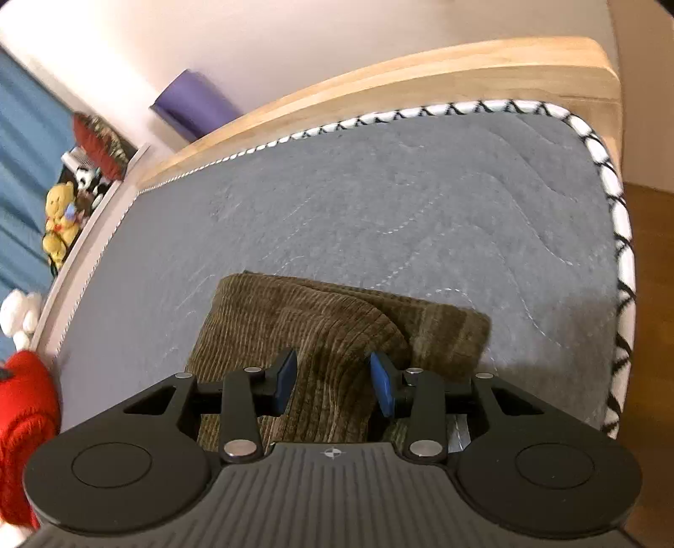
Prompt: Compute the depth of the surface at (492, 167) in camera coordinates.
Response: 21.5 cm

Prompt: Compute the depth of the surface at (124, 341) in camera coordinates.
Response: 48.7 cm

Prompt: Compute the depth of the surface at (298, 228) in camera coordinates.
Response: 32.0 cm

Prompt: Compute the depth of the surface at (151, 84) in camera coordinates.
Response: 111.2 cm

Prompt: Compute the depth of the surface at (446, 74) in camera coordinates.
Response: 23.3 cm

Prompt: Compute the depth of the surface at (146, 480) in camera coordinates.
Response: 4.3 cm

